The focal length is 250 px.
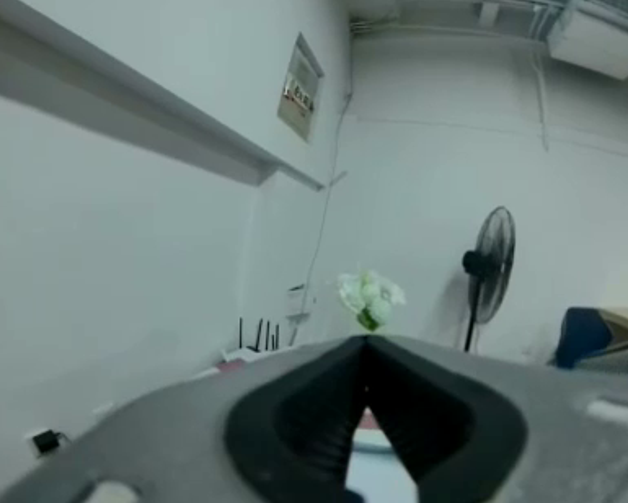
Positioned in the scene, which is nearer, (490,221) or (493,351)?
(490,221)

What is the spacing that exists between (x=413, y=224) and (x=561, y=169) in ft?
4.400

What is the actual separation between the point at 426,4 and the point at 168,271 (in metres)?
2.778

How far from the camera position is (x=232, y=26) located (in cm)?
69.2

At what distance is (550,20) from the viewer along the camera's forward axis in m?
0.882

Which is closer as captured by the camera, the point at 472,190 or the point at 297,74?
the point at 297,74

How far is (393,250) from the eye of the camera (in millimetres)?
1786

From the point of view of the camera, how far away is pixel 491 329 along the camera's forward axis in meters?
1.559

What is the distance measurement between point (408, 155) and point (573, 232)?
148.6 centimetres

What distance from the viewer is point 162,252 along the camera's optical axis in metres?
0.899

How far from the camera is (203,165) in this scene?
3.252ft

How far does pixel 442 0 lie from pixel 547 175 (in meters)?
1.807

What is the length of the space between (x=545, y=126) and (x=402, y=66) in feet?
4.414

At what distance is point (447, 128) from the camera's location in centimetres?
159.3

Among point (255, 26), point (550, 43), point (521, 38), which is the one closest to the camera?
point (255, 26)

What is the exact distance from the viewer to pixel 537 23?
0.975m

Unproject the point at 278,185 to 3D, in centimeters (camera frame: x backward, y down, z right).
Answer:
(-137.8, -37.2, -21.1)

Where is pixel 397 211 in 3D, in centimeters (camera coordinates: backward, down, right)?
(-176.6, -29.6, 62.4)

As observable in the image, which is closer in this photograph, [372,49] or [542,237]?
[542,237]

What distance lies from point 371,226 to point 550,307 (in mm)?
1581

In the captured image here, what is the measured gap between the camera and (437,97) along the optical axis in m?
1.597

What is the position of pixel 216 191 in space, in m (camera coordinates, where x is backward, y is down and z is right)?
(-1.101, -0.264, -0.457)

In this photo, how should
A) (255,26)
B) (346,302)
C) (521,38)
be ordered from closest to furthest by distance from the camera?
(346,302)
(255,26)
(521,38)
